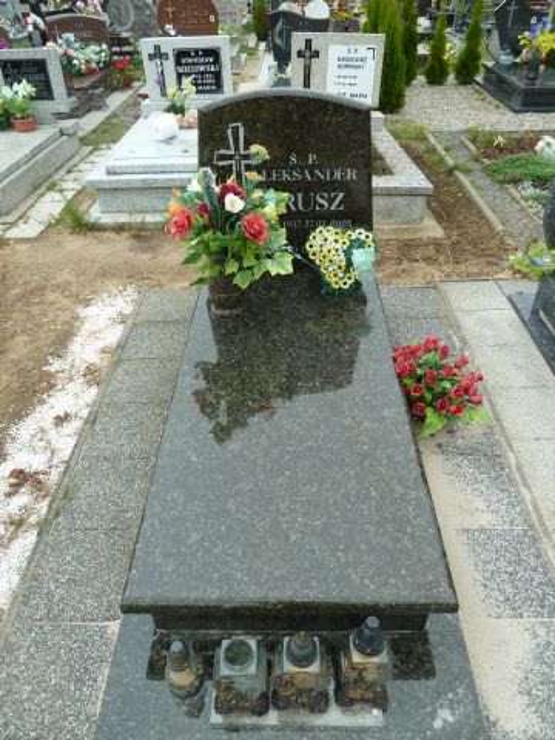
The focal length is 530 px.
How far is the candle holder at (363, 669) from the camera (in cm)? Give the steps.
Edges: (369, 616), (361, 706)
Physical size ≈ 20.6 cm
Apparent size = √((369 - 361)² + (706 - 616)²) = 90 px
Distance = focal length × physical size / apparent size = 530 × 20.6 / 90 = 121.3 cm
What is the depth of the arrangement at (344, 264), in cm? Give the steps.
Edges: (305, 253), (375, 253)
Physical size ≈ 29.8 cm
Apparent size = 375 - 305 = 70 px
Distance = focal length × physical size / apparent size = 530 × 29.8 / 70 = 225.6 cm
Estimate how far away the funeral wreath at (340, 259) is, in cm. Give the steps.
Edges: (306, 256), (375, 256)
Physical size ≈ 29.4 cm
Apparent size = 375 - 306 = 69 px
Distance = focal length × physical size / apparent size = 530 × 29.4 / 69 = 225.8 cm
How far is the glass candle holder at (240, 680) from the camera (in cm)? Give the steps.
Edges: (240, 635), (240, 715)
Physical size ≈ 19.6 cm
Apparent size = 715 - 635 = 80 px
Distance = focal length × physical size / apparent size = 530 × 19.6 / 80 = 129.8 cm
